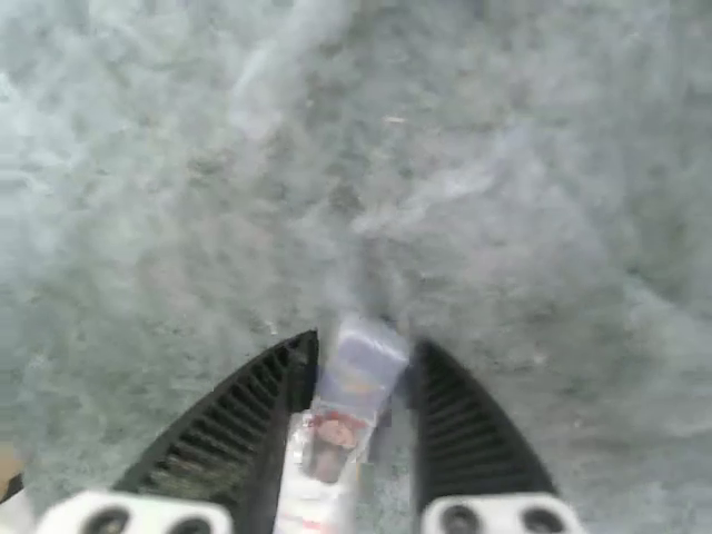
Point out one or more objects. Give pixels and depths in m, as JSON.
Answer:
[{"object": "red label", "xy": [350, 392], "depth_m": 0.118}]

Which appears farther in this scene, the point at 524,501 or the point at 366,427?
the point at 366,427

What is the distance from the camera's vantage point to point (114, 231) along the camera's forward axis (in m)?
0.127

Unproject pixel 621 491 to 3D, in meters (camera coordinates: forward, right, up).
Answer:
(0.121, 0.061, -0.054)

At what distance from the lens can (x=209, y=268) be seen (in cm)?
12.5

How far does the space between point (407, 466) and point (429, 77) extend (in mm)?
92

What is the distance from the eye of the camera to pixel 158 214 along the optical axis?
0.125 m

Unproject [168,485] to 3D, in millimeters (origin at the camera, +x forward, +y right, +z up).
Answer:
(82, -32, -36)

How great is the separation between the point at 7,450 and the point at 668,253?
0.605 feet

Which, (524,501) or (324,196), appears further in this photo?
(324,196)

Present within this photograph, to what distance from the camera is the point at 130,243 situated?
12.7 cm

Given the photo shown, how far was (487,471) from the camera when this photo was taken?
0.088 meters

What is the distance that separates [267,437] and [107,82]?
9.1cm

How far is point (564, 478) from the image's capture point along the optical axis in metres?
0.123

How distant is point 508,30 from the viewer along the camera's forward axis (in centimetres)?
10.5

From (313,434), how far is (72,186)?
86mm

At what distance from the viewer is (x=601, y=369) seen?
11.6 cm
